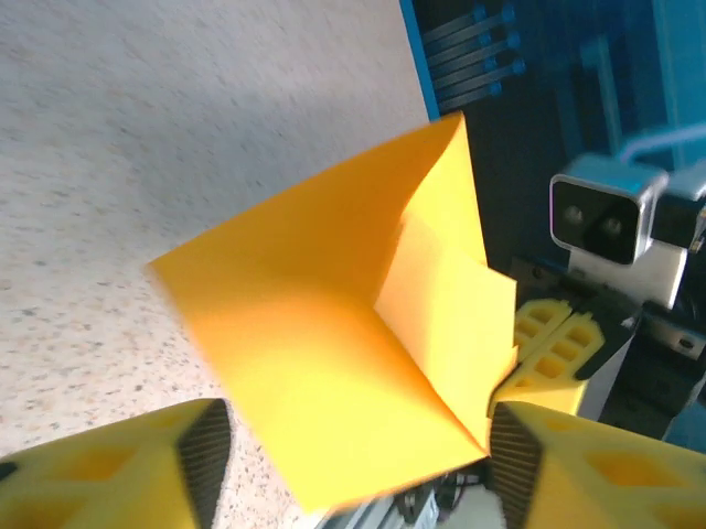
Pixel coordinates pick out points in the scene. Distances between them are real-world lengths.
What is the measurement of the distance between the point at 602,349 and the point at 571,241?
57mm

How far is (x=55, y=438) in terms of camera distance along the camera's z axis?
0.223 meters

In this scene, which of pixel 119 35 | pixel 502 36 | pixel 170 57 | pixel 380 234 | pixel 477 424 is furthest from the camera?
pixel 502 36

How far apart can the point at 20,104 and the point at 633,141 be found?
2.253ft

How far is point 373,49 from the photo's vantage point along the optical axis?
549 mm

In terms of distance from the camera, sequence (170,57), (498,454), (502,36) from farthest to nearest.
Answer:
(502,36)
(170,57)
(498,454)

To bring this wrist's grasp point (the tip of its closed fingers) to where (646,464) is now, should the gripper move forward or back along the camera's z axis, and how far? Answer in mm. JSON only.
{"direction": "back", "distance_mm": 28}

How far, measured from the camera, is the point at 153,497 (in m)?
0.062

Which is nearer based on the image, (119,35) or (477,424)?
(477,424)

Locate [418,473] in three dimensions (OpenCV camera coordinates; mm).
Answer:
(26, 85, 172)

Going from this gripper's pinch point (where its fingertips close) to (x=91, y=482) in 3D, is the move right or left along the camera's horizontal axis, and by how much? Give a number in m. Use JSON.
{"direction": "left", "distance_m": 0.038}

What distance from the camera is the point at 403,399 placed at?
0.138 m

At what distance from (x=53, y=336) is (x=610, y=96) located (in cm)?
69.4

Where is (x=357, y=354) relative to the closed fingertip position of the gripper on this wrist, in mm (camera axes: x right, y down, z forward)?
(0, -9, 28)

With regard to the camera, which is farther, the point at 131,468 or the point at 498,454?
the point at 498,454

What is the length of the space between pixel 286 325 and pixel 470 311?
0.203ft

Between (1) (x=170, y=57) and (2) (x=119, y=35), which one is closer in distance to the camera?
(2) (x=119, y=35)

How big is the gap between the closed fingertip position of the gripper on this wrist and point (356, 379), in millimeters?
34

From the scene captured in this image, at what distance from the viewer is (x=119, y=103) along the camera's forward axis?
0.272m

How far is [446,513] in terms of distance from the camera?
1.757 feet

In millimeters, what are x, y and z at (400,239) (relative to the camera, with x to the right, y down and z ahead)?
(12, -6, 108)

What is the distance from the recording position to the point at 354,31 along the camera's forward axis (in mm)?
516

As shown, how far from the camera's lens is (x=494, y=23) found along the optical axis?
0.643 meters

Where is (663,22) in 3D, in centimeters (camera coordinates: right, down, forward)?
(39.7, -30.9, 54.4)

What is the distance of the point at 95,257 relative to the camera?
25.0 centimetres

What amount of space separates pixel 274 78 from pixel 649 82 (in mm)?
507

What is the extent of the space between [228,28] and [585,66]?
0.504 metres
